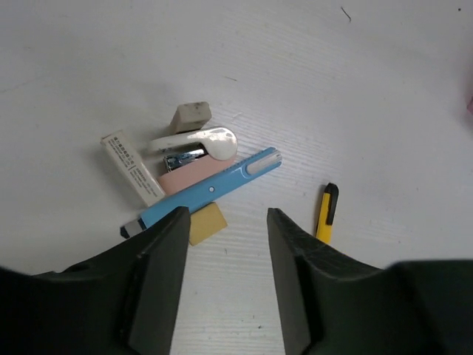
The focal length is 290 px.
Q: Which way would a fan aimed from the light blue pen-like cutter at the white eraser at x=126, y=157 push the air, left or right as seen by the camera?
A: left
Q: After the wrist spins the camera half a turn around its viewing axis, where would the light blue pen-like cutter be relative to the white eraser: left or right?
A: left
